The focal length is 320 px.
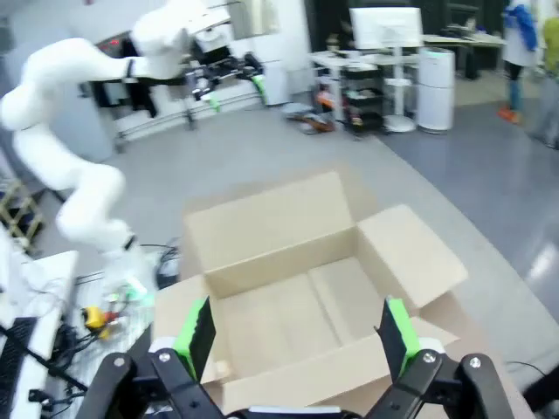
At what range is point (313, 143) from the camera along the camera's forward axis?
300.7cm

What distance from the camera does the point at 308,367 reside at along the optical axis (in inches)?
17.54

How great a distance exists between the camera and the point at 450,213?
200.8 cm

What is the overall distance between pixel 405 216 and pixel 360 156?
2198 mm

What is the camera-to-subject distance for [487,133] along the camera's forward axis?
9.200ft

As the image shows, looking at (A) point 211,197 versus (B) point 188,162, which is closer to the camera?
(A) point 211,197

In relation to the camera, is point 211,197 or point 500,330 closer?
point 211,197

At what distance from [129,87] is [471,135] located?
3.945m

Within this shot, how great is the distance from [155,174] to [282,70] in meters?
2.024

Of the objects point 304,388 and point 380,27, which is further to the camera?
point 380,27

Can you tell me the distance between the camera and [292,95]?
13.553 feet

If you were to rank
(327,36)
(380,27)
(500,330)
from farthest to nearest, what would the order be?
(327,36) → (380,27) → (500,330)

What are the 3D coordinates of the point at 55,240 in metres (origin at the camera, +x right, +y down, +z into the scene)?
(-2.209, 0.231, 2.506)

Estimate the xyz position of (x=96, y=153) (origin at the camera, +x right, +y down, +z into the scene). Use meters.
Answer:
(-2.360, -0.822, 3.478)

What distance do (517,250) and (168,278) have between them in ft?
6.710

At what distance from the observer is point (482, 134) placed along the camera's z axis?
277.6 centimetres

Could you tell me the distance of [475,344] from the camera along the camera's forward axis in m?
0.499

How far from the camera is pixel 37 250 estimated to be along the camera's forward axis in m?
2.413

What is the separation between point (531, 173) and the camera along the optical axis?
2194mm

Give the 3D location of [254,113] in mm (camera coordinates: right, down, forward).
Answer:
(-324, -1336, 3846)

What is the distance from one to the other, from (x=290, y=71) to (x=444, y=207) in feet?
9.461

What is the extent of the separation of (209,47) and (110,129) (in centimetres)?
375.0

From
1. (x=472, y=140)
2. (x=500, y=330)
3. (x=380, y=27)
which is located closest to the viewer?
(x=500, y=330)
